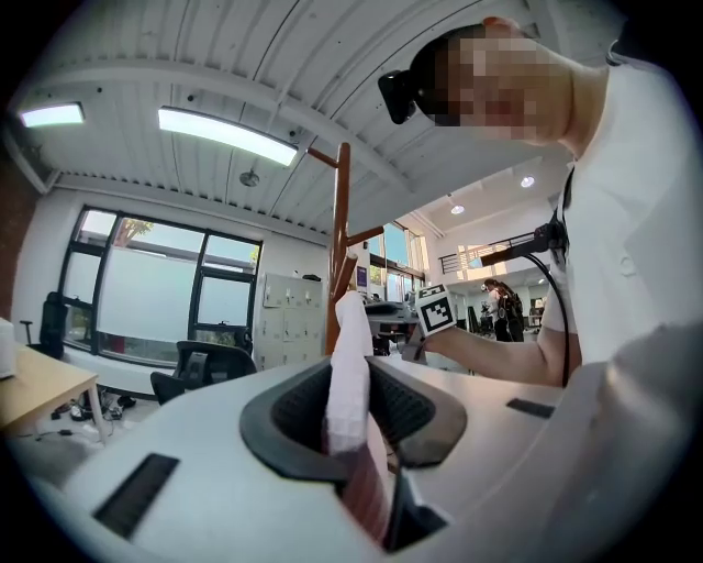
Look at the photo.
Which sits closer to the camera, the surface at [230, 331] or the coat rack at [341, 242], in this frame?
coat rack at [341, 242]

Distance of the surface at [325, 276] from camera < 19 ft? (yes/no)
yes

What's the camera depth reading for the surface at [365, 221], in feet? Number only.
8.8

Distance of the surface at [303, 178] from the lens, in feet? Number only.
6.1

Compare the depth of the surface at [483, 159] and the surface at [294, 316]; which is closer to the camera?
surface at [483, 159]

